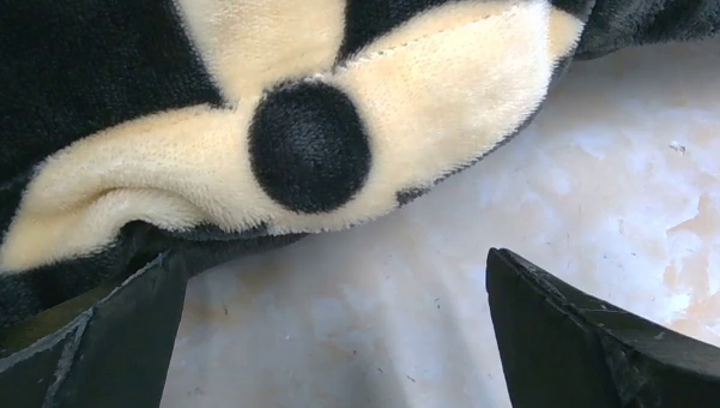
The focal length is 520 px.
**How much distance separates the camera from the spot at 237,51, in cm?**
11.6 centimeters

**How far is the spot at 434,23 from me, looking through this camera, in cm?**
12.5 centimeters

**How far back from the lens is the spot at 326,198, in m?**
0.121 meters

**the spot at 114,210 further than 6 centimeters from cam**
Yes

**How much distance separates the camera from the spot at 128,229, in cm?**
11.7 centimeters

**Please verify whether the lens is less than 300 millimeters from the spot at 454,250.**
Yes

